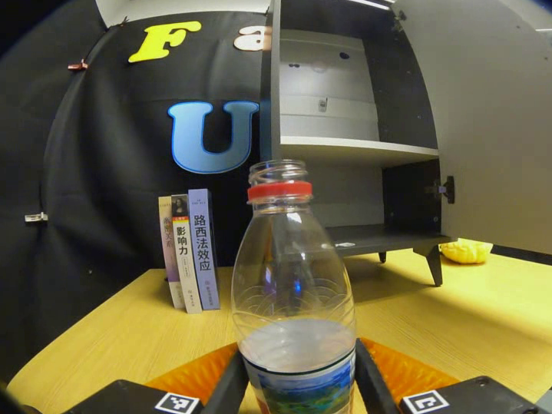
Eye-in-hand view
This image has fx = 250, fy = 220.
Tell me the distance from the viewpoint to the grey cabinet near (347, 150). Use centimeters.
Close to 42.1 centimeters.
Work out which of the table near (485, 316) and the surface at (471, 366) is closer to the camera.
The surface at (471, 366) is nearer the lens.
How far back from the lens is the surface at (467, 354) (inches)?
I'd estimate 7.4 inches.
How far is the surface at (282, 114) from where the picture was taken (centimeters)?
It's about 64.1 centimeters away.
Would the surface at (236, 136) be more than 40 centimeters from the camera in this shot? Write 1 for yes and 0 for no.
1
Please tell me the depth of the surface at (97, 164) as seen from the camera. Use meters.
Its depth is about 0.695 meters.
